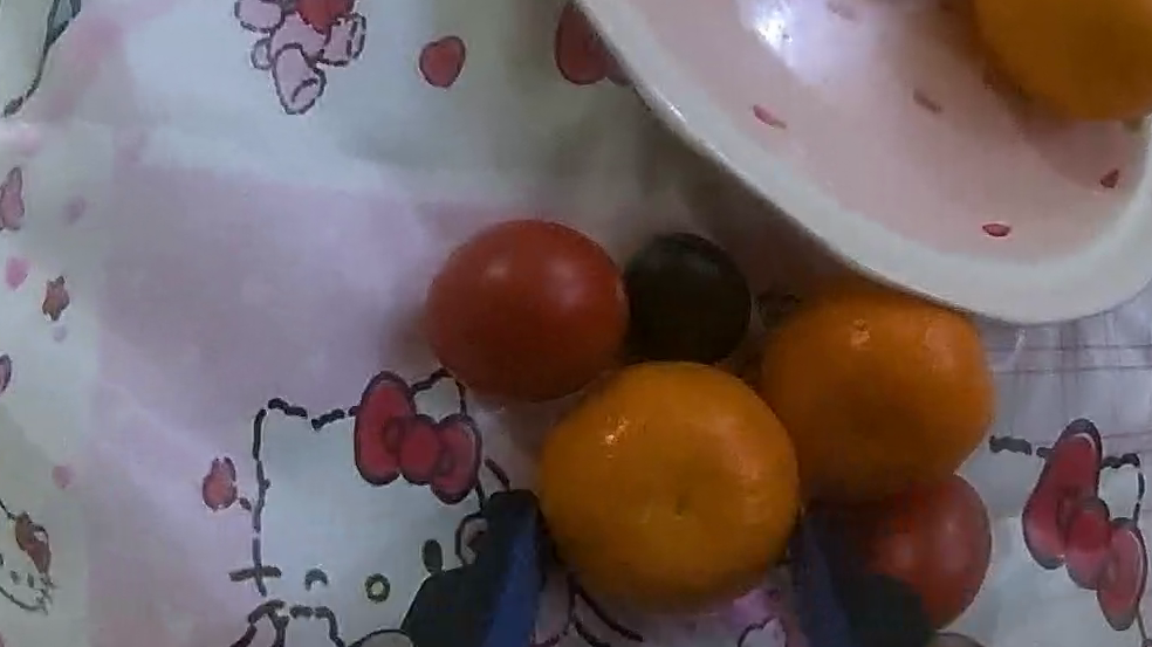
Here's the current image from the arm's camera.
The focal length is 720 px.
Side to side, the width of the big mandarin seen at [671, 470] is about 0.04 m.
Given the plate and the pink cartoon-print cloth, the farther one from the lens is the plate.
From the big mandarin seen at [671, 470] to the pink cartoon-print cloth seen at [183, 21] it is 0.12 m.
